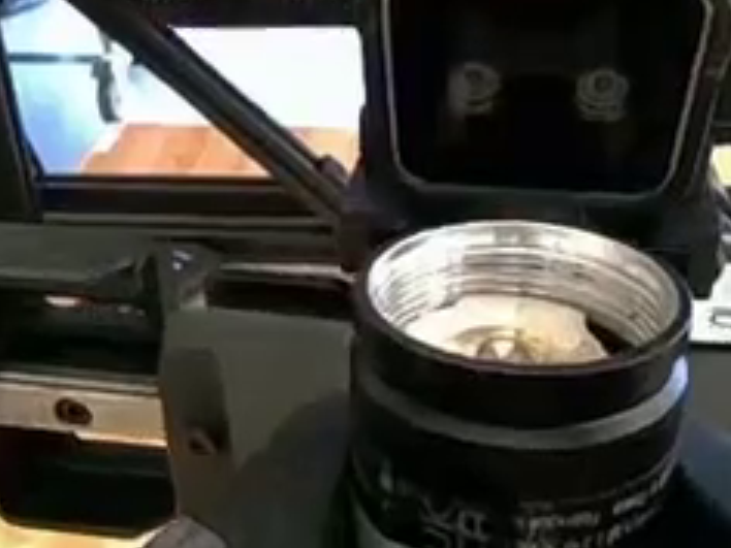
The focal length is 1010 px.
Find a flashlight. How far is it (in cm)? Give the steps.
Location: (515, 515)
Endpoints: (354, 520), (652, 520)
Size in pixels = 652 - 354 = 298 px
Real size ~ 2.4 cm
Depth = focal length * real size / size in pixels = 1010 * 2.4 / 298 = 8.1 cm
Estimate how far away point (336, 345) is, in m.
0.140
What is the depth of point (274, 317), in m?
0.144
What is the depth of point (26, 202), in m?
0.581
